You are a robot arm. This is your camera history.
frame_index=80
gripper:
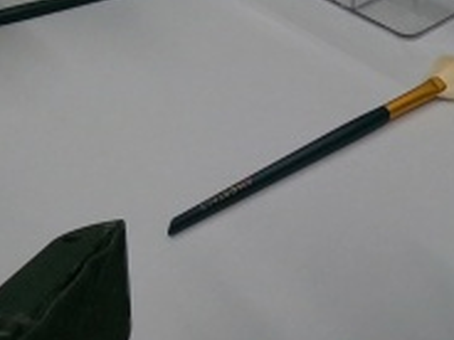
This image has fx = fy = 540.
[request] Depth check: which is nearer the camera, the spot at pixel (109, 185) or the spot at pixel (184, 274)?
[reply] the spot at pixel (184, 274)
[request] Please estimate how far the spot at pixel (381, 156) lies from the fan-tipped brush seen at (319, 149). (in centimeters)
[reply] approximately 2.6 cm
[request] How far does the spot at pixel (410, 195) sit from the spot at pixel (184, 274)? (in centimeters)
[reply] approximately 9.3 cm
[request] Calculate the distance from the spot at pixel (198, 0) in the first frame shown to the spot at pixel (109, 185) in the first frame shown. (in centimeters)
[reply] approximately 15.8 cm
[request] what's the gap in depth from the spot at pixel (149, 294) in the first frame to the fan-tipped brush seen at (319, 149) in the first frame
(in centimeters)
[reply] approximately 3.5 cm
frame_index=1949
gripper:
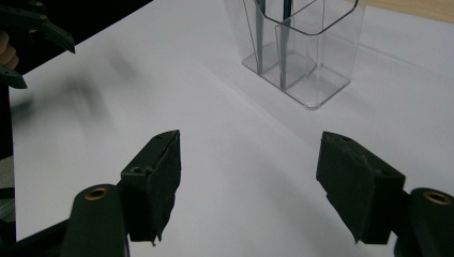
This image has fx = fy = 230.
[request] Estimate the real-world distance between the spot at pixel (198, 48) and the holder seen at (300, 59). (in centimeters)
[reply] approximately 20.6 cm
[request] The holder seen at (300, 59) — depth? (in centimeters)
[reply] approximately 19.9 cm
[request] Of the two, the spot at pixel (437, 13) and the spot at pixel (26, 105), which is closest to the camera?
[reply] the spot at pixel (437, 13)
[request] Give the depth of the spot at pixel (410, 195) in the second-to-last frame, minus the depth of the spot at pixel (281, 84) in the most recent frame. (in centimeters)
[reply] -4.7 cm
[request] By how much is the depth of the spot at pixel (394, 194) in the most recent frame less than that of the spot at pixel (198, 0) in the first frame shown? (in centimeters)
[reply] 27.5 cm
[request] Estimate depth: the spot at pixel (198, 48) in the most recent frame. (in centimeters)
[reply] approximately 36.2 cm
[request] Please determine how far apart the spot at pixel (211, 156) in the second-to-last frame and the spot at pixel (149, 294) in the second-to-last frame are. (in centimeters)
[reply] approximately 7.2 cm
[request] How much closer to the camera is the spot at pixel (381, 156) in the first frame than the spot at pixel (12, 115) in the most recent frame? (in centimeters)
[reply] 16.8 cm
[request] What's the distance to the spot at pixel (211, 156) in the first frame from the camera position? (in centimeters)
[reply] approximately 23.8 cm
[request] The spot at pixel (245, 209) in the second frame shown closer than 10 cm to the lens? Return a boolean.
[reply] false
